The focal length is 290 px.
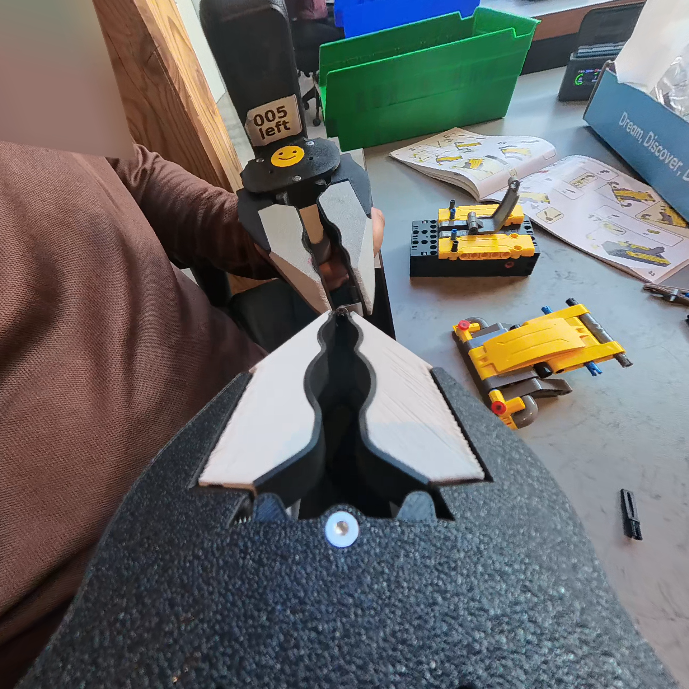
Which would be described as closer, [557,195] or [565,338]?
[565,338]

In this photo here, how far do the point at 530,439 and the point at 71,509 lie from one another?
263 mm

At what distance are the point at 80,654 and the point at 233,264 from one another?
35.1 cm

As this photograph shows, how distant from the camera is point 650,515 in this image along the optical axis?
0.486ft

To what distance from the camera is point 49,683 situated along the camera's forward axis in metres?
0.04

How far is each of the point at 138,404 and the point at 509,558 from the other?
0.703ft

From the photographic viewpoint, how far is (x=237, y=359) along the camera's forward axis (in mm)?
278

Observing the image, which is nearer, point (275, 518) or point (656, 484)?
point (275, 518)

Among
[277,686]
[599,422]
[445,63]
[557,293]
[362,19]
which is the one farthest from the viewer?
[362,19]

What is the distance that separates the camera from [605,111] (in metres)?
0.36

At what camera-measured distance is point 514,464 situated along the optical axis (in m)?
0.07

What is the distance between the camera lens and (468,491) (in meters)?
0.06

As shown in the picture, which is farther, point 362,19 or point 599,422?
point 362,19

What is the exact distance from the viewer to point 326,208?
0.621 feet

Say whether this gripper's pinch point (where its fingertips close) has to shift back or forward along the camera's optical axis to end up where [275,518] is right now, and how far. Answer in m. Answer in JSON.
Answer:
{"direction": "back", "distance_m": 0.096}

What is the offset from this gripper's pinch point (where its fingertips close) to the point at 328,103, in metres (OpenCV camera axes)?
(-0.023, -0.331, 0.261)

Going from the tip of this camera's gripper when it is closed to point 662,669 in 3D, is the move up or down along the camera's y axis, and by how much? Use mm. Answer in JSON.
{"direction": "down", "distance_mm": 60}

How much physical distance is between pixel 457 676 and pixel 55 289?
239mm

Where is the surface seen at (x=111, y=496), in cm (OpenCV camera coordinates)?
(-13.5, 8.8, 16.7)

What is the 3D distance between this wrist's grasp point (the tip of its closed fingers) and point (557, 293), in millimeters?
201

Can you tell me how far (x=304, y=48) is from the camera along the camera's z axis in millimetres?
2293

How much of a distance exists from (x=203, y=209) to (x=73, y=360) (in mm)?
225

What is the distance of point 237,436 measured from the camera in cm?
7.3

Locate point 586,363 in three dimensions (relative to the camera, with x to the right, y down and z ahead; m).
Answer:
(0.146, 0.011, 0.175)

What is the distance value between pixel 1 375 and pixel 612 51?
742mm

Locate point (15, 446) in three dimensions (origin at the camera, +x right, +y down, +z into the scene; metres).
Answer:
(-0.162, 0.050, 0.142)

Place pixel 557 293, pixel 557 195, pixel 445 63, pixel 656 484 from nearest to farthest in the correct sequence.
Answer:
pixel 656 484
pixel 557 293
pixel 557 195
pixel 445 63
